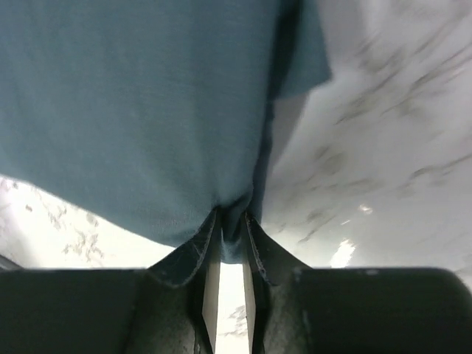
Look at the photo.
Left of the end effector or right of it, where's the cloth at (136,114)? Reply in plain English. Left.
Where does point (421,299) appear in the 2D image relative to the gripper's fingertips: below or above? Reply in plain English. Point (421,299) appears below the gripper's fingertips in the 2D image.
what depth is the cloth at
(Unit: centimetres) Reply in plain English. That's 15.3 centimeters.
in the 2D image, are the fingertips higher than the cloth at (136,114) No.
